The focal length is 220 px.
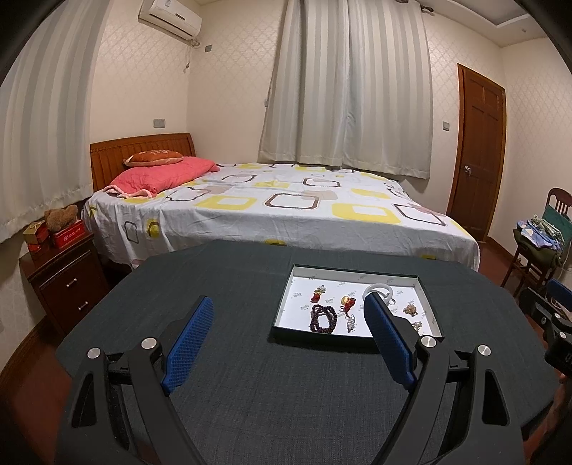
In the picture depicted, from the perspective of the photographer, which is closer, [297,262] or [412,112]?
[297,262]

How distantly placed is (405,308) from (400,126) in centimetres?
188.8

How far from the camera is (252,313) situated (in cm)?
43.1

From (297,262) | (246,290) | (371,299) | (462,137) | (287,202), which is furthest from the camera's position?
(462,137)

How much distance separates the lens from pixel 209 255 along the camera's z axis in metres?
0.643

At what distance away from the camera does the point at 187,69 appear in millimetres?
1673

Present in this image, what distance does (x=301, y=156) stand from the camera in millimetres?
1918

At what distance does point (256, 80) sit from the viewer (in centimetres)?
174.5

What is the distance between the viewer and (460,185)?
5.816 ft

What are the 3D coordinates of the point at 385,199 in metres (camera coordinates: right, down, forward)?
(0.493, -0.201, 1.025)

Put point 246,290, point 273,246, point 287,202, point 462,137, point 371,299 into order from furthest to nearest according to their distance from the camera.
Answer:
point 462,137
point 287,202
point 273,246
point 246,290
point 371,299

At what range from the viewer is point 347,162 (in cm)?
192.0

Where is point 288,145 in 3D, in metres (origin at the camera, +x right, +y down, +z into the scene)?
(-0.001, -0.891, 1.943)

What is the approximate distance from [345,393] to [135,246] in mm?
1058

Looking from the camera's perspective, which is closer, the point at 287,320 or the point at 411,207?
the point at 287,320

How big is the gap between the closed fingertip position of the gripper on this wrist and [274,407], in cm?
23.6

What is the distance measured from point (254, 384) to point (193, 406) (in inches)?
4.08

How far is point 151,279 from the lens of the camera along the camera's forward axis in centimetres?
50.2

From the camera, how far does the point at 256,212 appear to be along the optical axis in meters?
0.797

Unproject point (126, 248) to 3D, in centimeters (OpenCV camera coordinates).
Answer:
(-81.6, 4.4, 88.1)

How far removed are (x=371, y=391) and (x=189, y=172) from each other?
157.0 cm

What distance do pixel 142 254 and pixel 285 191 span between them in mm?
782

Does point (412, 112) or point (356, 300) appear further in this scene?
point (412, 112)

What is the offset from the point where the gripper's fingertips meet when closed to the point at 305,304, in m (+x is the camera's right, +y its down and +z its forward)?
(0.036, 0.105, 0.322)

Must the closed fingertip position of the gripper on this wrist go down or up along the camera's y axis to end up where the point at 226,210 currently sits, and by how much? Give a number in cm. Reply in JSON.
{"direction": "up", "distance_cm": 14.4}

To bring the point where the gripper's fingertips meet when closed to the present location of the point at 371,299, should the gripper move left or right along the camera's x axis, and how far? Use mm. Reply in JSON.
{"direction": "right", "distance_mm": 44}

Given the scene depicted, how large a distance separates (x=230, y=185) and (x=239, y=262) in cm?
73.9
